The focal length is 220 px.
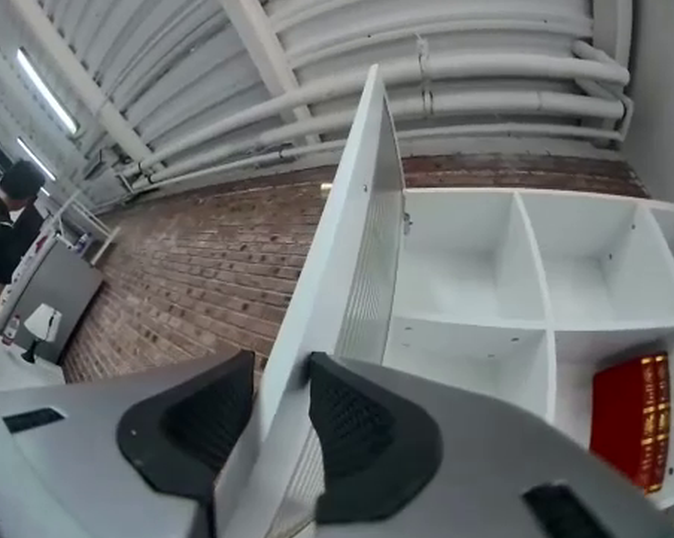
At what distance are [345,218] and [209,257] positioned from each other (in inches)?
46.69

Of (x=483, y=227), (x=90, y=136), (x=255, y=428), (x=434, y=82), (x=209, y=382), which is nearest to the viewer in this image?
(x=209, y=382)

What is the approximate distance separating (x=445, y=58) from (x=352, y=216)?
40.39 inches

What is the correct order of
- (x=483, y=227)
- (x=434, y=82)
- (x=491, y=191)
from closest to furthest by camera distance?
(x=491, y=191) < (x=483, y=227) < (x=434, y=82)

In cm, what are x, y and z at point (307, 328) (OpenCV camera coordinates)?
(-1.4, 3.1, 11.5)

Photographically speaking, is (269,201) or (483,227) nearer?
(483,227)

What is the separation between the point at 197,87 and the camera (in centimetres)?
117.7

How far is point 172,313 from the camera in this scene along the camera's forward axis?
0.947 metres

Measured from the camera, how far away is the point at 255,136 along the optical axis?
1144 mm

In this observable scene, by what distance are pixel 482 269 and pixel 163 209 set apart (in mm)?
2401

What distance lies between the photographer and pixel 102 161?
65.52 inches

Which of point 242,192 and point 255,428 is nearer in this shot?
point 255,428

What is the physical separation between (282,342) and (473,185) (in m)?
1.084

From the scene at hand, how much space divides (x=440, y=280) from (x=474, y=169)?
67.2 centimetres

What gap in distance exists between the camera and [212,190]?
61.25 inches

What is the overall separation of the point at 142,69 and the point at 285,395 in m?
2.455

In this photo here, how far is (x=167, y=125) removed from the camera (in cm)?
150.8

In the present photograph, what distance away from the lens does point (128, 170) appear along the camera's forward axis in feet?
5.205

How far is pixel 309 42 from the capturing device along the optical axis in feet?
2.996

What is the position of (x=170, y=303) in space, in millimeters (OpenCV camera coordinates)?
(-866, 205, 988)

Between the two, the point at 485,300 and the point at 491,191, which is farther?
the point at 485,300

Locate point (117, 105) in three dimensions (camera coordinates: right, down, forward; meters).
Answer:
(-2.227, -1.720, 1.269)

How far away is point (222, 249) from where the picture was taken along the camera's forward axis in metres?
1.105
